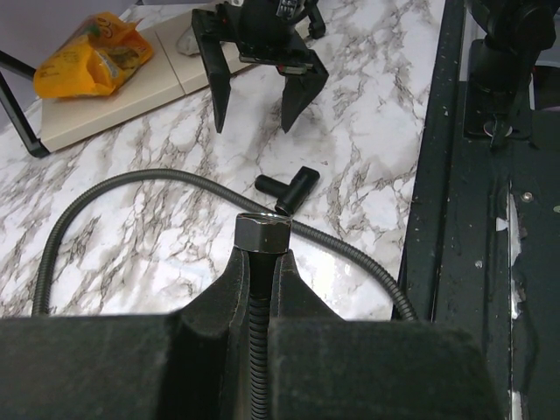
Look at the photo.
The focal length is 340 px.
> Does pixel [439, 282] or pixel [435, 75] sit farther from the camera?
Depth comparison of pixel [439, 282] and pixel [435, 75]: the farther is pixel [435, 75].
> What distance separates pixel [253, 214] from the camera in centimetres? A rough figure will do.
Seen from the camera, pixel [253, 214] lies at a depth of 14cm.
> what depth is pixel [352, 66] at
(Unit: centimetres) A rough figure will do.
The estimated depth of pixel [352, 66] from the camera is 53cm.
> How far is pixel [26, 163] from me, looking through this camera in centimetres? A rough figure will do.
Relative to the camera, pixel [26, 163] sits at a depth of 54cm.
> Can you tell me which is farther away, pixel [254, 187] or pixel [241, 49]?
From the camera's viewpoint, the farther of pixel [254, 187] and pixel [241, 49] is pixel [254, 187].
> How far off is pixel [439, 282] from pixel [26, 163] in centimetres? A rough figure will do.
Measured in 3D, the distance from pixel [26, 163] to pixel [439, 282] is 62cm.
> Calculate the distance from pixel [254, 187] to pixel [435, 75]. (Unit: centimetres) A rough figure will do.
Going straight from pixel [254, 187] to pixel [435, 75] covers 31cm.
